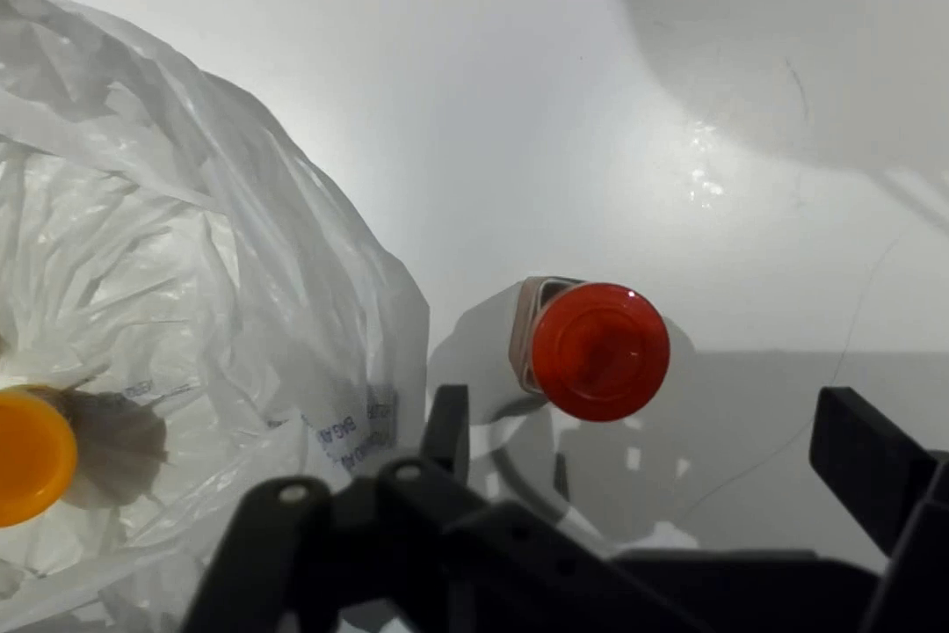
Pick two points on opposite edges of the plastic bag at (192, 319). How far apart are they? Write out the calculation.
Actual size ≈ 19.9 cm
Edge pixels: (192, 65), (192, 585)
Apparent size = 585 − 65 = 520 px
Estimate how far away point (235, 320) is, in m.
0.29
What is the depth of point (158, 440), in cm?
29.4
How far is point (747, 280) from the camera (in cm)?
31.4
